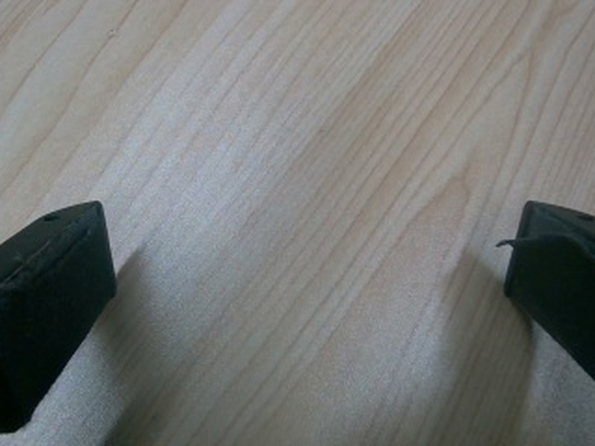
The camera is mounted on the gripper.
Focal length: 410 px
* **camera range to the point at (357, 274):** 3.8 inches
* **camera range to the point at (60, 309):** 2.6 inches
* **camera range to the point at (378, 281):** 3.8 inches
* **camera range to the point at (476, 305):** 3.8 inches
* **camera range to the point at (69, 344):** 2.7 inches
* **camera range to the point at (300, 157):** 4.3 inches
